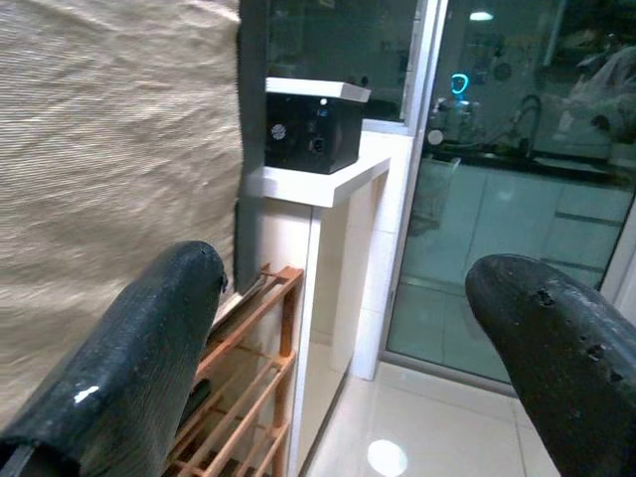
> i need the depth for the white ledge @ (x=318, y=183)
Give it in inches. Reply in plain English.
The white ledge @ (x=318, y=183) appears at a camera distance of 26.3 inches.
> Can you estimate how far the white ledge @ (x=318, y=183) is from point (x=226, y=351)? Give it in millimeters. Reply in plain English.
In the real scene, point (x=226, y=351) and the white ledge @ (x=318, y=183) are separated by 314 millimeters, point to point.
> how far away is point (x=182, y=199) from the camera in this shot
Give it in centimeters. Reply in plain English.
Looking through the camera, point (x=182, y=199) is about 36.8 centimeters away.
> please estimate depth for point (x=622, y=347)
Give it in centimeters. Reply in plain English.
Point (x=622, y=347) appears at a camera distance of 6.1 centimeters.
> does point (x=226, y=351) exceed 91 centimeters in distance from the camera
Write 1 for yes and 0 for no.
0
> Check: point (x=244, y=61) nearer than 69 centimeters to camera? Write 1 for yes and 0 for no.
1
